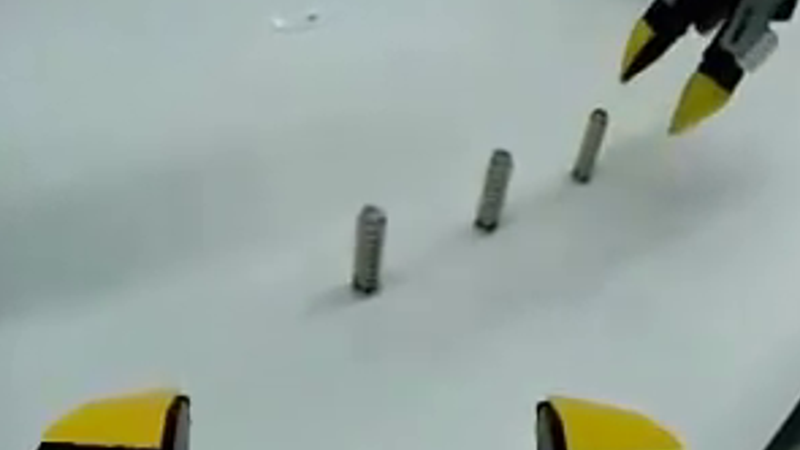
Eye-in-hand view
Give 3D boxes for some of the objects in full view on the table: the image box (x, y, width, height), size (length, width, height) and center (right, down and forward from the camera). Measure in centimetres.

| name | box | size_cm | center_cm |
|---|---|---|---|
| silver metal cylinder | [353, 206, 35, 89] | [1.4, 0.7, 5.6] | [-1.6, 1.9, 30.7] |

